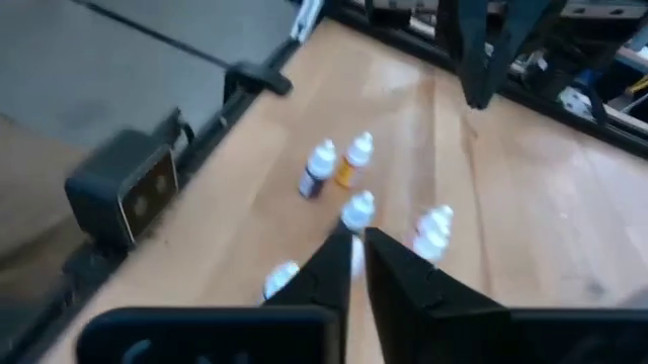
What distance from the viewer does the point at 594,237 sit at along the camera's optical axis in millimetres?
330

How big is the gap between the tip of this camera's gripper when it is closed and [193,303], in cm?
11.0

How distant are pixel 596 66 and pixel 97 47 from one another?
6.198 ft

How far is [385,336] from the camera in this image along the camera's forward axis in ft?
0.27

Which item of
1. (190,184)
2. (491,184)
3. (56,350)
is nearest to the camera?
(56,350)

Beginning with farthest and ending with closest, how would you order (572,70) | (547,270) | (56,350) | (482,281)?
(572,70) > (547,270) > (482,281) > (56,350)

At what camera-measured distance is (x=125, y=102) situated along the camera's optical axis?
4.481ft

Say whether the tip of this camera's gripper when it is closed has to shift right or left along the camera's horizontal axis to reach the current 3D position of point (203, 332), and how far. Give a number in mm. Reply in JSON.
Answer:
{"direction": "left", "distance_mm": 24}

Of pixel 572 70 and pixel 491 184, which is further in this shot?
pixel 572 70

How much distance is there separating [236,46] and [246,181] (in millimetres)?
1922

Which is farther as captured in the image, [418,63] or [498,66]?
[418,63]

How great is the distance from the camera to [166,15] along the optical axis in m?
1.92

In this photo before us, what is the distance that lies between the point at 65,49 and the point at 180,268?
5.950 feet

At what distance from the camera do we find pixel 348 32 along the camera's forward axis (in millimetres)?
475

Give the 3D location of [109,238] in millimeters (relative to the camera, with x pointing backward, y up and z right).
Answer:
(-165, -28, -109)

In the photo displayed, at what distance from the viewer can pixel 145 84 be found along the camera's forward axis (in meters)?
1.47

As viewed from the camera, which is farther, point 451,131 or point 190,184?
point 451,131

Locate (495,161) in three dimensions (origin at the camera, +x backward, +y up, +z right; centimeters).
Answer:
(-36.7, 2.5, 19.1)

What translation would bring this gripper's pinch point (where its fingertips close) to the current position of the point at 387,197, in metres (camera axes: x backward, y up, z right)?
(-0.162, 0.007, 0.040)

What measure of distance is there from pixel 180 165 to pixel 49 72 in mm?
1594

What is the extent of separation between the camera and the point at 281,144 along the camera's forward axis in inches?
10.78

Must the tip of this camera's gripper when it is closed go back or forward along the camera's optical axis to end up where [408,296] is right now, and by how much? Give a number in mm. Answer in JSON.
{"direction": "back", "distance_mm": 44}

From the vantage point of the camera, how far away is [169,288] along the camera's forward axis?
172 millimetres

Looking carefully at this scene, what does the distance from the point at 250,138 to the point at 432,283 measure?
0.23 m

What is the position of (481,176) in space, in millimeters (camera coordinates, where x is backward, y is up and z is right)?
(-338, 7, 161)

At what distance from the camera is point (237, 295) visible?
0.18m

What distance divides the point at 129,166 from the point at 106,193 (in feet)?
0.05
